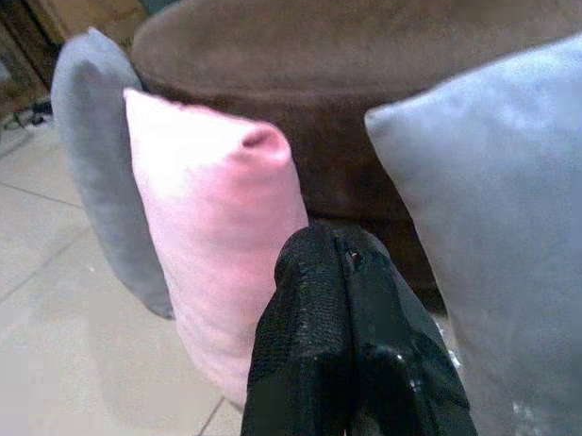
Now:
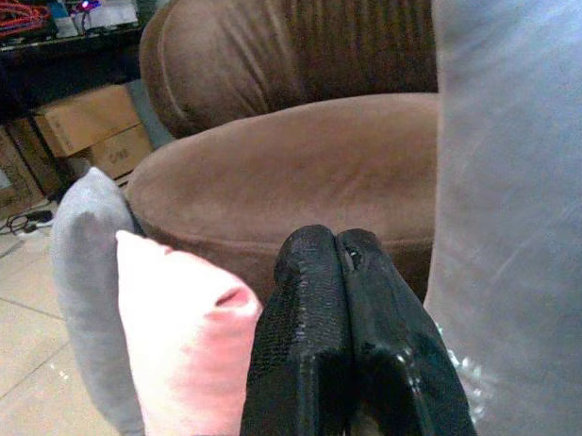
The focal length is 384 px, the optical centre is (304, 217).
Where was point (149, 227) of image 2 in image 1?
[159, 87]
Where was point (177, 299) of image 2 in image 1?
[197, 146]
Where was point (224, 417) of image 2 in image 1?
[252, 274]
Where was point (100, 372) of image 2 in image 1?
[121, 246]
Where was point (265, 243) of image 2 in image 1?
[296, 91]
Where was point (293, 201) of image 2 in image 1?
[330, 37]
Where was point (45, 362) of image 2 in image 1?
[70, 245]
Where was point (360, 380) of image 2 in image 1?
on the gripper
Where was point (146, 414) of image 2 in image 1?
[170, 280]
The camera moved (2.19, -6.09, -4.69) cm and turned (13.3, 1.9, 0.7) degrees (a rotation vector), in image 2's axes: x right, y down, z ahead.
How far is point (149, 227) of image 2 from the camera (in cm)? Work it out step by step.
Match in image 1: (159, 87)
Lens distortion: small
Without the rotation = (159, 87) rotated by (-13.3, -1.9, -0.7) degrees = (151, 181)
Parallax in y = 181 - 227 = -46 px
Pixels from centre = 181 - 217 = -36 px
Depth = (focal length * move down - pixels from centre * move ahead) / parallax = (384 * (-6.09) - (-36) * (-4.69)) / (-46) = (-2338.56 - 168.84) / (-46) = -2507.4 / (-46) = 54.5 cm
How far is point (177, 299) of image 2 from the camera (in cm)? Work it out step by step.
Match in image 1: (197, 146)
Lens distortion: small
Without the rotation = (197, 146) rotated by (-13.3, -1.9, -0.7) degrees = (185, 237)
Parallax in y = 237 - 299 = -62 px
Pixels from centre = 237 - 217 = 20 px
Depth = (focal length * move down - pixels from centre * move ahead) / parallax = (384 * (-6.09) - 20 * (-4.69)) / (-62) = (-2338.56 - (-93.8)) / (-62) = -2244.76 / (-62) = 36.2 cm
